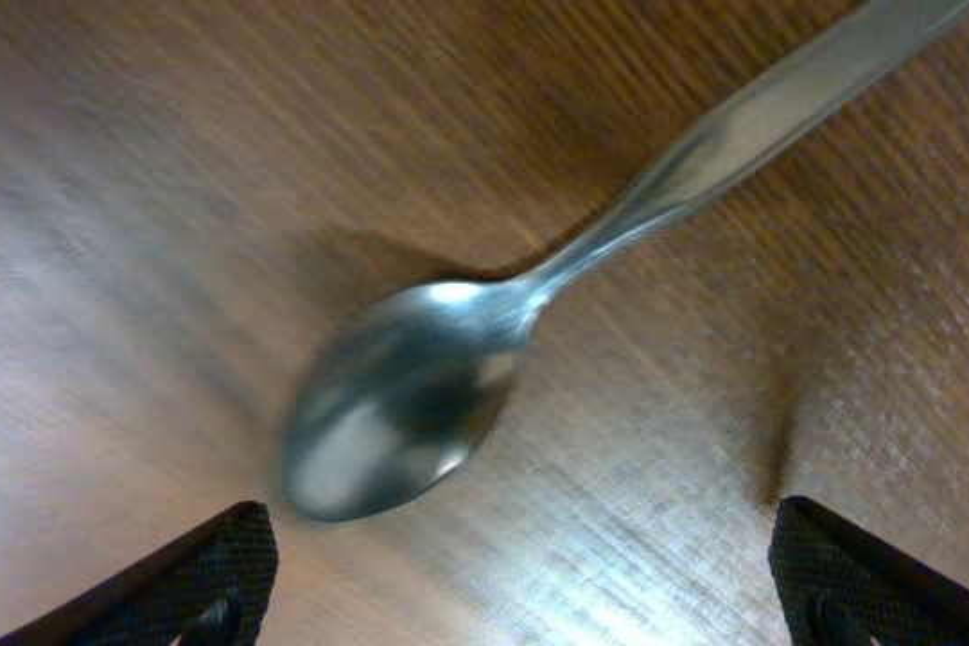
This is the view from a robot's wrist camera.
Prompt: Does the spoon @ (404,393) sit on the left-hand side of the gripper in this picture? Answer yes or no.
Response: yes

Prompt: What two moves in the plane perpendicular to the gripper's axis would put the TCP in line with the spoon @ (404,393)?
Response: Move 1.8 cm to the left and 2.2 cm up.

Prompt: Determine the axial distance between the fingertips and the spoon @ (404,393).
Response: 0.6 cm more.

